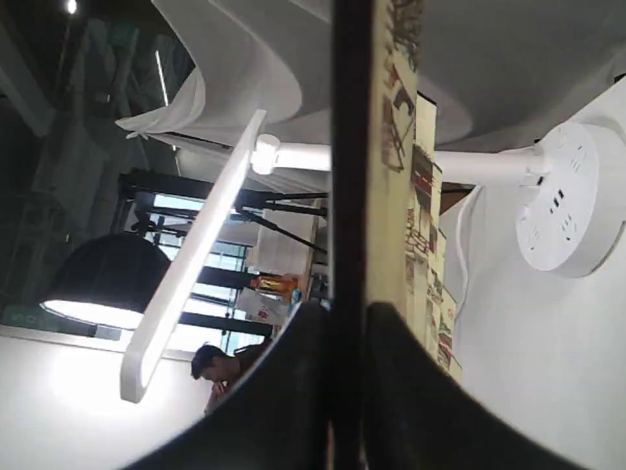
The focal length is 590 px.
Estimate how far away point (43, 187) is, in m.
5.104
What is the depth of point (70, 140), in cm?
537.2
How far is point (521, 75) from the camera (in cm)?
191.0
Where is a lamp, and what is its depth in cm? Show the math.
Location: (110, 275)
Edges: (85, 322), (130, 234)
Span in pixels = √((130 − 85)² + (322 − 234)²) = 99 px
Physical span ≈ 59.4 cm
Depth = focal length × physical span ÷ span in pixels = 590 × 59.4 ÷ 99 = 354.0 cm
